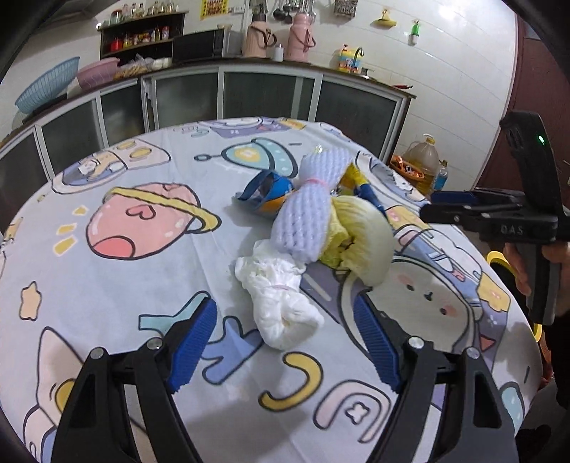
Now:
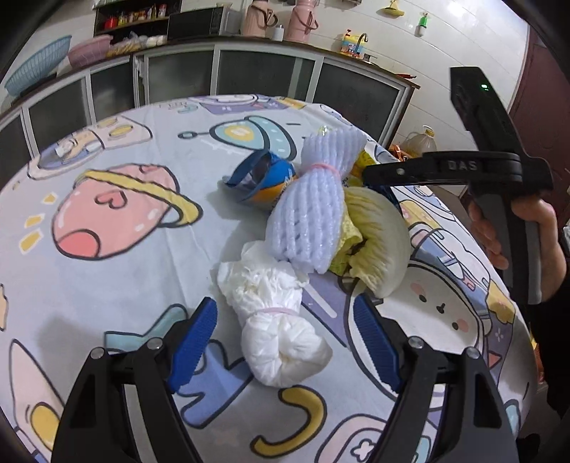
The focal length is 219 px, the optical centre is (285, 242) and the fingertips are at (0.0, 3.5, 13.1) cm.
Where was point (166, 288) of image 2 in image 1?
[194, 279]
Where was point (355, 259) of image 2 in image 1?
[345, 254]
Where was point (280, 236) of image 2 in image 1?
[281, 234]
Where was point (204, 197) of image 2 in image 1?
[221, 209]
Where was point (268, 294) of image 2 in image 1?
[273, 275]
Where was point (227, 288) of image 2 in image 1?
[242, 275]
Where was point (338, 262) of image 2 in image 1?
[332, 257]
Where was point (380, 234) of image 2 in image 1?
[363, 231]
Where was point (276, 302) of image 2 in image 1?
[279, 281]
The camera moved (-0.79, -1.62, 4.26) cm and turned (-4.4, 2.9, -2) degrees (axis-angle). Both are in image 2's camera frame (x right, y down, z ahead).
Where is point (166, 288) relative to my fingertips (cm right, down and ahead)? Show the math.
In image 1: (194, 279)
Lens distortion: too large to triangulate
Depth by eye ≈ 13.3 cm
Right of the camera ≈ -8.1 cm
Down from the camera ≈ 3.2 cm
From the fingertips = (right, down, depth) - fingertips = (-8.1, 3.2, 13.3) - (0.0, 3.5, 13.1) = (-8.1, -0.3, 0.2) cm
Is that point where the fingertips would close? no
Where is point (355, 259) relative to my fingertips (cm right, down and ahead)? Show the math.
In image 1: (345, 254)
Lens distortion: small
Without the rotation = (345, 254) rotated by (4.4, -2.9, 2) degrees = (333, 239)
Parallax in x = 333 - 355 = -22 px
Pixels from centre = 333 - 285 = 48 px
Depth = (focal length · move right - pixels from centre · move ahead) / parallax = (219 · (-0.79) - 48 · 4.26) / (-22) = (-173.01 - 204.48) / (-22) = -377.49 / (-22) = 17.2 cm
Right of the camera ≈ 5.7 cm
Down from the camera ≈ 1.3 cm
From the fingertips = (right, down, depth) - fingertips = (5.7, 1.3, 17.2) - (0.0, 3.5, 13.1) = (5.7, -2.2, 4.1) cm
Is that point where the fingertips would close? no
